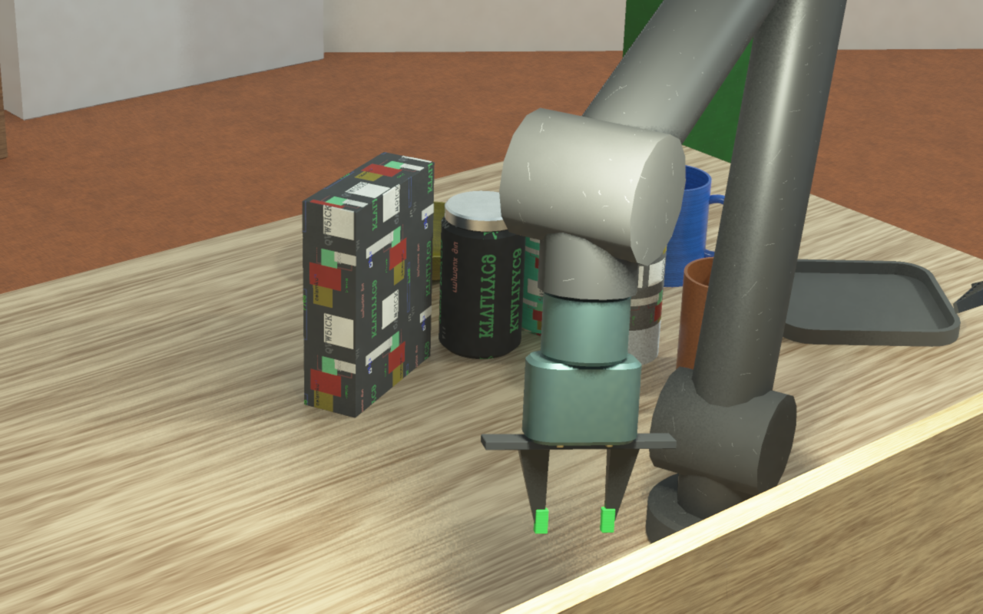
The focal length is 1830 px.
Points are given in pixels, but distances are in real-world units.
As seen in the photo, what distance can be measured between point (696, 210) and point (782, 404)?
555 mm

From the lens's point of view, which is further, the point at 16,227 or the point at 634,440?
the point at 16,227

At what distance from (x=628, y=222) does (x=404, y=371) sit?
26.46 inches

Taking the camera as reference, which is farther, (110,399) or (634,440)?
(110,399)

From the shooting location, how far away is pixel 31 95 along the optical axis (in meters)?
4.40

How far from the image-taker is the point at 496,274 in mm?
1806

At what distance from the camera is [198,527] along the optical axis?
1.54 meters

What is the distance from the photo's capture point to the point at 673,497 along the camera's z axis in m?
1.54

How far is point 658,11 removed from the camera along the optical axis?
1.28 meters

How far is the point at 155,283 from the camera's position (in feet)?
6.54

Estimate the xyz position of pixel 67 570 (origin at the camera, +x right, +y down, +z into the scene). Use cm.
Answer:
(-34.1, 21.2, 147.5)

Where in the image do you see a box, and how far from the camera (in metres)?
(367,282), 1.688 metres

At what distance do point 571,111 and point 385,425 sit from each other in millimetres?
2969

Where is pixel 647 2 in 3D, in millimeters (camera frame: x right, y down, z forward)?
(273, -533, 3207)

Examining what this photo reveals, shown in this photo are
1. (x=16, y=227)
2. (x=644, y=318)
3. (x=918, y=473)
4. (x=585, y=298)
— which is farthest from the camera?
(x=16, y=227)

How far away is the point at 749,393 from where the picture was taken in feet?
4.83

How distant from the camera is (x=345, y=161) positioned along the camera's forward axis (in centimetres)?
422.4

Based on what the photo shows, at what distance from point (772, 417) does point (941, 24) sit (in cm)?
398.2
